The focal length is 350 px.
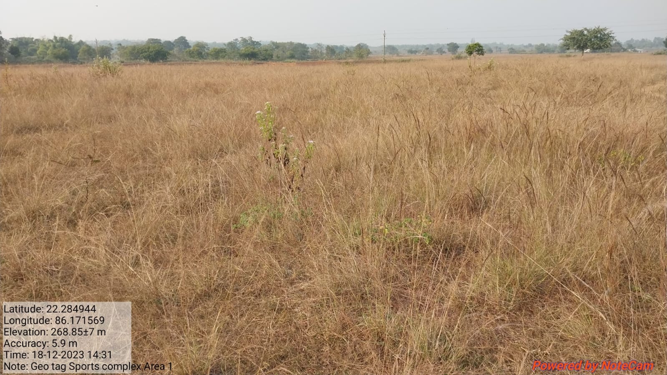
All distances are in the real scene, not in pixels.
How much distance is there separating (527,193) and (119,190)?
301cm

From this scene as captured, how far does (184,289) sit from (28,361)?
2.08 ft

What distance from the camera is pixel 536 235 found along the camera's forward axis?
1873mm

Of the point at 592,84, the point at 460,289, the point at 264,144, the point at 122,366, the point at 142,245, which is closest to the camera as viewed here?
the point at 122,366

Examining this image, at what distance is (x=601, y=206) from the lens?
205 cm

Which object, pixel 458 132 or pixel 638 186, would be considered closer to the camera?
pixel 638 186

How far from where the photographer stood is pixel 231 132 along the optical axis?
404 centimetres

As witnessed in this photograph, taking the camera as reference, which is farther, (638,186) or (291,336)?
(638,186)

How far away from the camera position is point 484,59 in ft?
62.0

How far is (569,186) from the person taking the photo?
244cm

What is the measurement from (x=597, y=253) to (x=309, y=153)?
187 cm

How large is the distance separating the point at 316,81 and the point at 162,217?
6287 mm

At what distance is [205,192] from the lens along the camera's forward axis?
109 inches

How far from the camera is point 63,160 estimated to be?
3.37m

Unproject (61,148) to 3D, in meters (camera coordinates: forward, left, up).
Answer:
(3.63, 2.84, 0.41)

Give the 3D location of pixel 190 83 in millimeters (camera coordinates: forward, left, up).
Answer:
(7980, 3293, 2384)

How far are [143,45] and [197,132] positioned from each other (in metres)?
87.8

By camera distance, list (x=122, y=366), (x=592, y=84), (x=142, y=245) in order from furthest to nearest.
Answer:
(x=592, y=84), (x=142, y=245), (x=122, y=366)

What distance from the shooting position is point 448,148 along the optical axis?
3182 millimetres

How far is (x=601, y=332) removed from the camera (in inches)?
55.9

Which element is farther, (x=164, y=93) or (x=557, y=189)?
(x=164, y=93)

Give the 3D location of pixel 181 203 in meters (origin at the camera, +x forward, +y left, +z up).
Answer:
(2.63, 1.15, -0.12)

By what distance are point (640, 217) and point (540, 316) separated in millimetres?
1031
